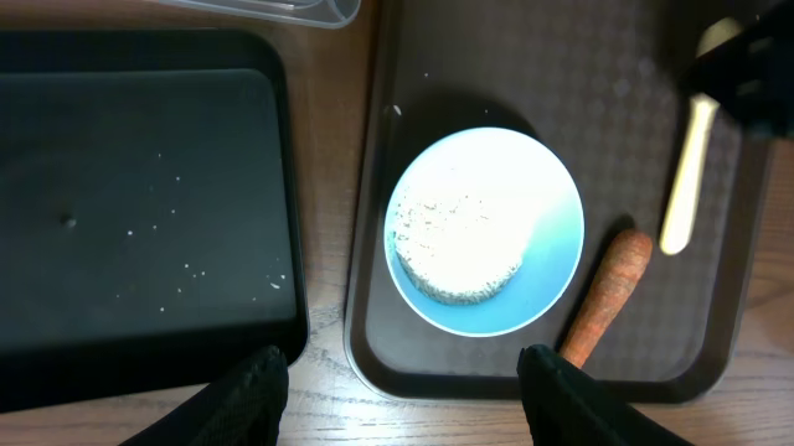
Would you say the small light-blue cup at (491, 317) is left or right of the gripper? Right.
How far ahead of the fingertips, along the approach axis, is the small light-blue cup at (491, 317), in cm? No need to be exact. About 14 cm.
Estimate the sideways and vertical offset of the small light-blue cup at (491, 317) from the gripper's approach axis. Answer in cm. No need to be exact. Right by 6 cm / down by 10 cm.
